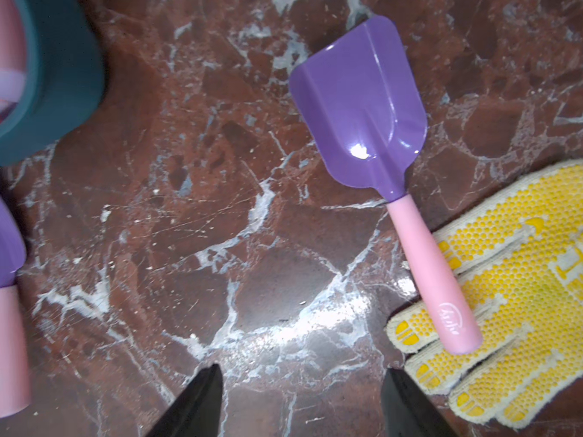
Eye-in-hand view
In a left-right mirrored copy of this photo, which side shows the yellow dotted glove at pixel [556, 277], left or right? Left.
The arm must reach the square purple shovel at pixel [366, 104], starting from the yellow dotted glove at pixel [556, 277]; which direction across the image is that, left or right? Left.
